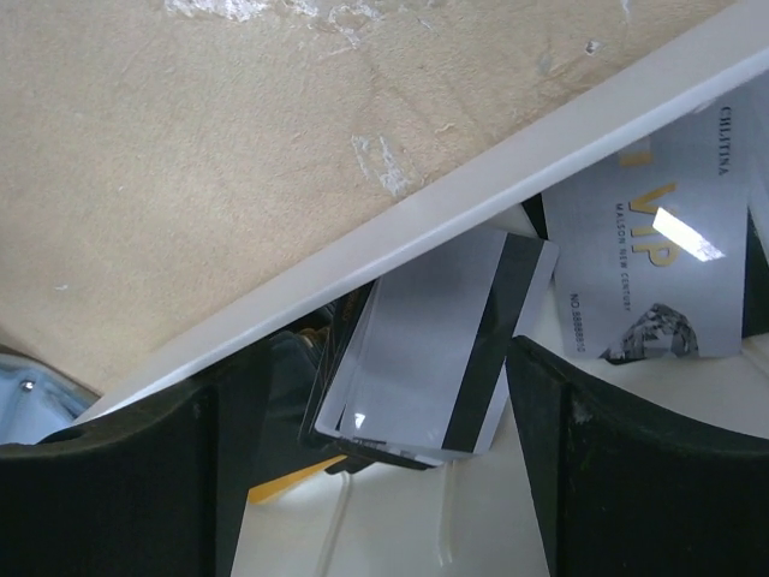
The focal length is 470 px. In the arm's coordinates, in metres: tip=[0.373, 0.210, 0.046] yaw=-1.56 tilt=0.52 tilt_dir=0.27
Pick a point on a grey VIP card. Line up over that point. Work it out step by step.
Grey VIP card: at (647, 227)
Going straight down, the gripper lands at: (394, 326)
Gap right in the image ~ 0.077 m
Gap up in the image ~ 0.035 m
Image right, in the arm's axes = (cos(yaw), sin(yaw)) = (cos(-1.56), sin(-1.56)) = (0.011, -1.000)
Image up, in the arm's axes = (-sin(yaw), cos(yaw)) = (1.000, 0.011)
Move = gap right * image right + gap up * image up = 0.077 * (0.011, -1.000) + 0.035 * (1.000, 0.011) = (0.036, -0.077) m
Target = tip + move = (0.373, 0.210) + (0.036, -0.077) = (0.409, 0.133) m
Distance to move = sqrt(0.036**2 + (-0.077)**2) = 0.085 m
Lined up before moving (within 0.02 m)? 0.085 >= 0.02, so no
